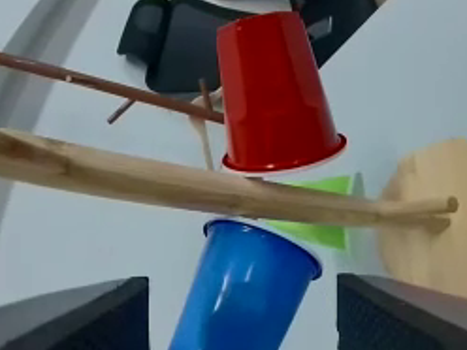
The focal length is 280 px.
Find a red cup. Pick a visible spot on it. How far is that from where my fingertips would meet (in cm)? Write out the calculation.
Where the fingertips would meet: at (267, 267), depth ~ 11.0 cm
Red cup: at (277, 111), depth ~ 13.0 cm
Ahead = object depth - fingertip depth = 13.0 - 11.0 = 2.0 cm
Right of the fingertips ~ 0.6 cm
Down from the fingertips ~ -6.5 cm
Total distance = sqrt(ahead**2 + right**2 + down**2) = sqrt(2.0**2 + 0.6**2 + (-6.5)**2) = 6.8 cm
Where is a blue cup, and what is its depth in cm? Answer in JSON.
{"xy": [253, 279], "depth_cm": 11.3}
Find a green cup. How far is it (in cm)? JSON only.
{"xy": [319, 234], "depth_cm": 21.0}
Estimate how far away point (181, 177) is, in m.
0.121
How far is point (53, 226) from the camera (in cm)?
68.4
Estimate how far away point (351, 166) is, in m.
0.364
